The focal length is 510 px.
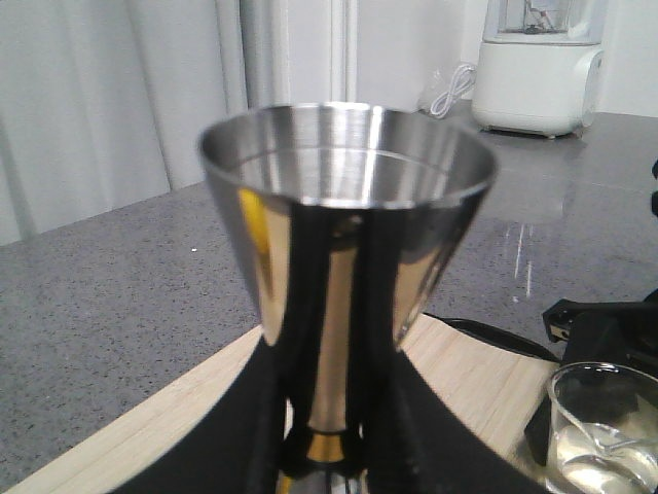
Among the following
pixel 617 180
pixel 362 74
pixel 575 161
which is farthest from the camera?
pixel 362 74

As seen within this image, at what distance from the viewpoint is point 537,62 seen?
34.62 inches

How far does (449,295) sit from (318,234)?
38.3cm

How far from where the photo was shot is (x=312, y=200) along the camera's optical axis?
6.0 centimetres

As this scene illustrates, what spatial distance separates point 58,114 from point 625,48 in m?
1.107

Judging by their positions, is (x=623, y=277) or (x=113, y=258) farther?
(x=113, y=258)

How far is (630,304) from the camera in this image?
26.3 cm

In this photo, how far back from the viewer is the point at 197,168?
2.281 feet

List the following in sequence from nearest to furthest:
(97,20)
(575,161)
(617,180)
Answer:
(97,20) < (617,180) < (575,161)

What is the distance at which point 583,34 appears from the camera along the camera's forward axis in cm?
87.2

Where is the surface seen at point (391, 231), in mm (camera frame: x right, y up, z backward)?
(8, -1, -62)

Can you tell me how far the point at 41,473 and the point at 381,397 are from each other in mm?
230

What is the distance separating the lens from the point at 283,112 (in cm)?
10.5

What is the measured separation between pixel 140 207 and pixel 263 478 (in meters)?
0.592

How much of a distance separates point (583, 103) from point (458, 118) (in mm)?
256

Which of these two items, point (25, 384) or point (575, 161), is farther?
point (575, 161)

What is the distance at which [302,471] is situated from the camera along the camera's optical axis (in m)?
0.066

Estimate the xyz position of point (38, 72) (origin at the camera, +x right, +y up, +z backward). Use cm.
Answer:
(-29.9, 15.8, -52.6)

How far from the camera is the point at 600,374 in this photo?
0.783ft

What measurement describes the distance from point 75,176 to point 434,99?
2.586 feet

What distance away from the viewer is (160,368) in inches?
13.31

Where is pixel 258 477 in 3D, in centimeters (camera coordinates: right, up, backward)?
(-0.9, -3.0, -6.2)

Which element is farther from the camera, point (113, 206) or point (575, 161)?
point (575, 161)
